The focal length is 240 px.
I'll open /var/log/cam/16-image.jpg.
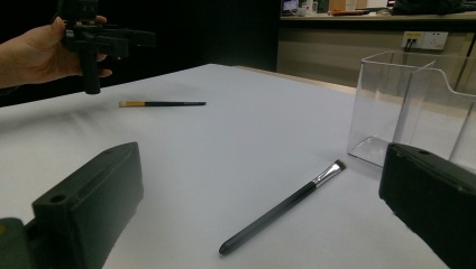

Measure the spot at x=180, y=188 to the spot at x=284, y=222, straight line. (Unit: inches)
About 3.9 inches.
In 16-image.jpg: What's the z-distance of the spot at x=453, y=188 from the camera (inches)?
About 2.4 inches.
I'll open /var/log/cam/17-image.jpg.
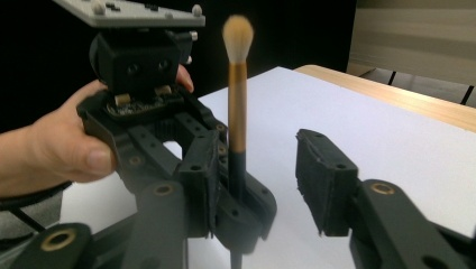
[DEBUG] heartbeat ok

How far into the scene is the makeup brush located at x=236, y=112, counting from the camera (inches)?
About 3.3 inches.
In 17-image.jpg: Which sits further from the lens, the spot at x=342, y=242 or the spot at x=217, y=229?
The spot at x=342, y=242.
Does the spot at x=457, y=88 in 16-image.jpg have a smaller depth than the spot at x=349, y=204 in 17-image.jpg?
Nope.
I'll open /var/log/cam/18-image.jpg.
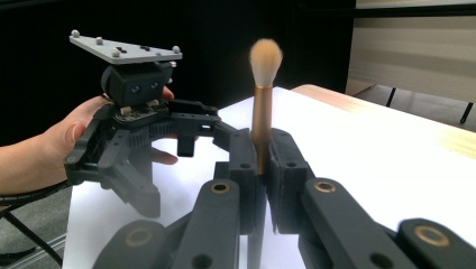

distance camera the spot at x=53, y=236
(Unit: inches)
About 48.3 inches.
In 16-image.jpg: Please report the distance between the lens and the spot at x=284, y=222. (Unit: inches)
About 7.2 inches.
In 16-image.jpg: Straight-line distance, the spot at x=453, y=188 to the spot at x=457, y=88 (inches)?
About 8.7 inches.
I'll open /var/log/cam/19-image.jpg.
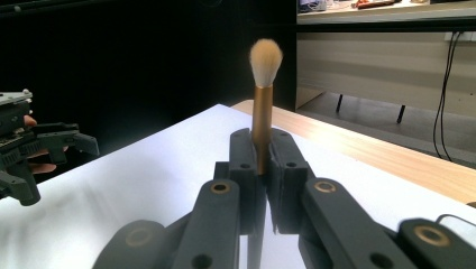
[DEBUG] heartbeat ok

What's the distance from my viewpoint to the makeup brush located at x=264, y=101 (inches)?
About 3.5 inches.
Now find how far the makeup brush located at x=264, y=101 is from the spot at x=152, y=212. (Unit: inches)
About 12.8 inches.
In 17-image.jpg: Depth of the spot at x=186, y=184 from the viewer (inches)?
About 2.8 inches.
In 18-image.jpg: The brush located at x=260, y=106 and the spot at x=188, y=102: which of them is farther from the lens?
The spot at x=188, y=102.
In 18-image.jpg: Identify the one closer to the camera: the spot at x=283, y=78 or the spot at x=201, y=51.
The spot at x=201, y=51.
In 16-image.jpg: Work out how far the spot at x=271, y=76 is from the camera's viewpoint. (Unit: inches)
About 22.3 inches.
